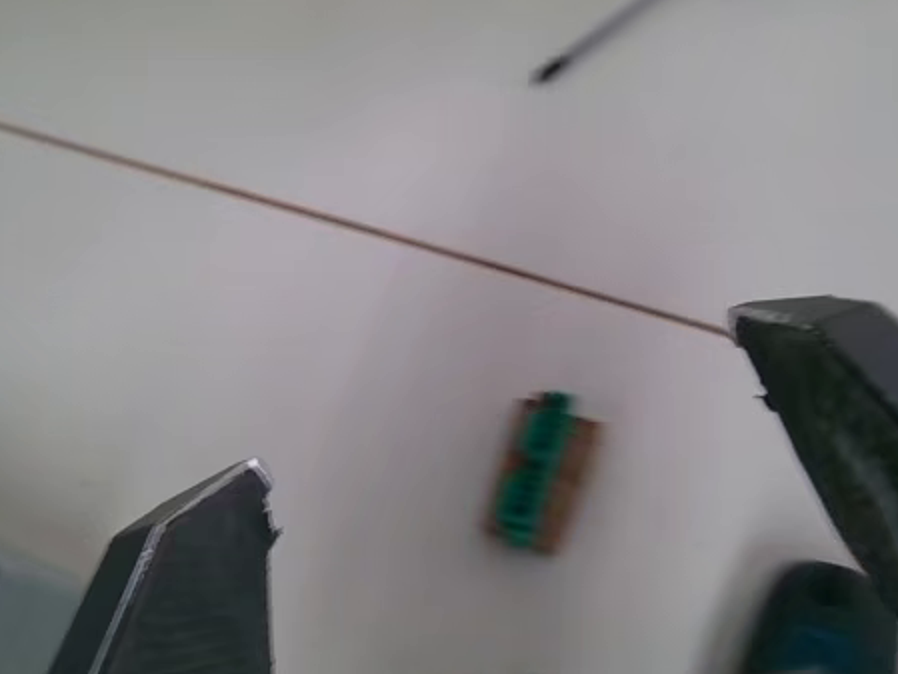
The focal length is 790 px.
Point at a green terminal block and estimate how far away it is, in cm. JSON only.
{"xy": [549, 427], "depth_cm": 22.7}
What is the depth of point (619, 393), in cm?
24.3
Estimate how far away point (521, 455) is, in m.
0.224
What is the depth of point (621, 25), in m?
0.317
